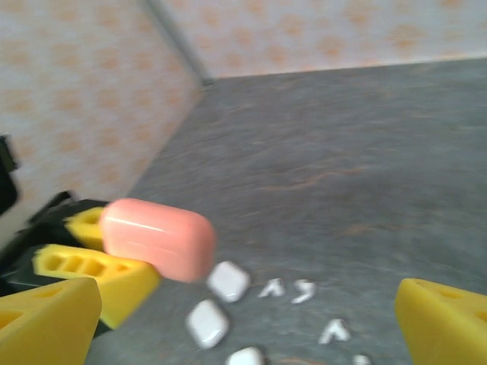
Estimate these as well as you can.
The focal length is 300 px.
Along the gripper's forward direction, how far do the fingertips have left to the pink case seen at (168, 237) (centimeters)? Roughly is fine. Digits only.

5

left/right distance from the fingertips to the pink case seen at (168, 237)
Give it in centimeters. Roughly is fine. Digits only. Use signs: + is right.

-4

